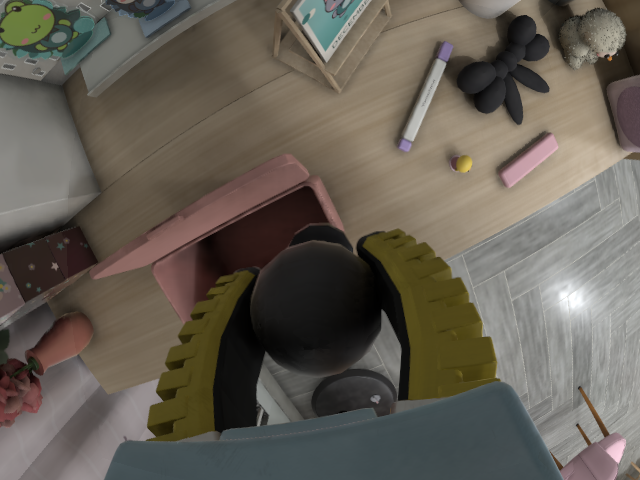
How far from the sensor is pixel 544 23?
0.928 ft

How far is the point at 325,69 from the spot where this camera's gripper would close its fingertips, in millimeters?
213

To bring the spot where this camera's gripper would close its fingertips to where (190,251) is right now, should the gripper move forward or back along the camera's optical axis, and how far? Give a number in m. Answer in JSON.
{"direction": "forward", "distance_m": 0.169}

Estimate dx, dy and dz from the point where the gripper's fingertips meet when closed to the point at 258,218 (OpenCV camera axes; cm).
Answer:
(-6.7, -4.3, 21.3)

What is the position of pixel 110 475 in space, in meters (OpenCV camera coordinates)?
(-0.041, 0.046, 0.041)

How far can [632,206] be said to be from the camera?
104.4 centimetres

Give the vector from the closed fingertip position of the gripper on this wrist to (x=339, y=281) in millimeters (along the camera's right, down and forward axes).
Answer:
(8, -6, -38)

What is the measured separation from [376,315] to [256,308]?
0.041 m

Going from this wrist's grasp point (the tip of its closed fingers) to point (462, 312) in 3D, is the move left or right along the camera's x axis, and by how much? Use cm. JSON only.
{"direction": "right", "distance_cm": 3.8}

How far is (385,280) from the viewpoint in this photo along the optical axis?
4.06 inches

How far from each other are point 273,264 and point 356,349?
4.1cm

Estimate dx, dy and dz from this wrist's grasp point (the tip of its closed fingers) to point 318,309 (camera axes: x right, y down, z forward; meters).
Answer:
(0.001, 0.002, -0.044)

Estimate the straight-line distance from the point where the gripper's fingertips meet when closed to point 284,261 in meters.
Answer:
0.034

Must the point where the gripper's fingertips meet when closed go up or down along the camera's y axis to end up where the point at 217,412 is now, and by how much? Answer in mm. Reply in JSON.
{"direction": "down", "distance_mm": 24}

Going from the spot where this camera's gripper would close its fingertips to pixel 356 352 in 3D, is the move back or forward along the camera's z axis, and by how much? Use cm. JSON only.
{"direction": "back", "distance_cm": 3.8}

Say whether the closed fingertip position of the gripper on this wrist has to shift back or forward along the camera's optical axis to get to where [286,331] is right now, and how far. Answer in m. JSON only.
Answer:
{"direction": "back", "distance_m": 0.043}

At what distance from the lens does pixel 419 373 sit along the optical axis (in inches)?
2.50

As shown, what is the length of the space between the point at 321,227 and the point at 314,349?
96 mm

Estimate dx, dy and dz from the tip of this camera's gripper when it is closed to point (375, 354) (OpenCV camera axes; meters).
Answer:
(0.225, 0.441, 1.088)

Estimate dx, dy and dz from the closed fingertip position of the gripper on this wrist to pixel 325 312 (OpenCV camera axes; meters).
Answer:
(0.003, 0.003, -0.044)
